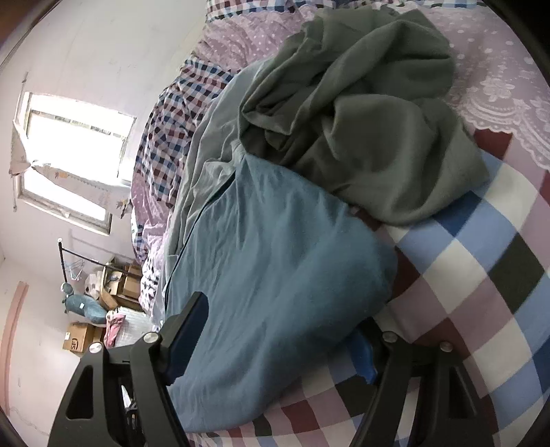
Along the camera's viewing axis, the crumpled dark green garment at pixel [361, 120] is 0.11 m out.
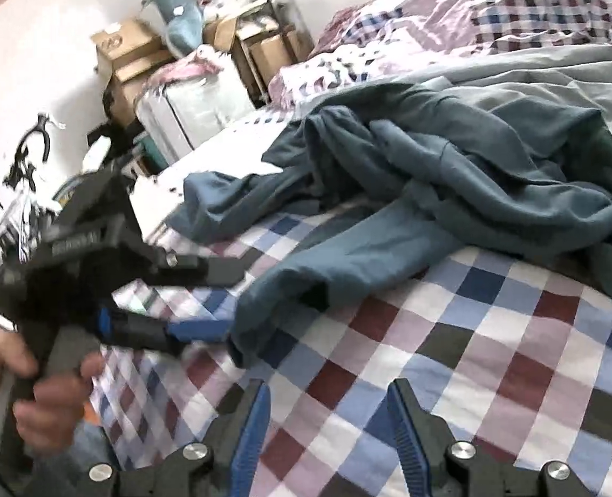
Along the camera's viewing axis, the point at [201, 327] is 0.24 m out.
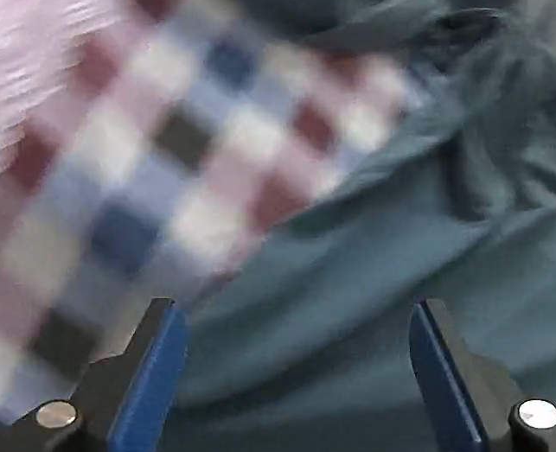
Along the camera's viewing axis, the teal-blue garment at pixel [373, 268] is 0.24 m out.
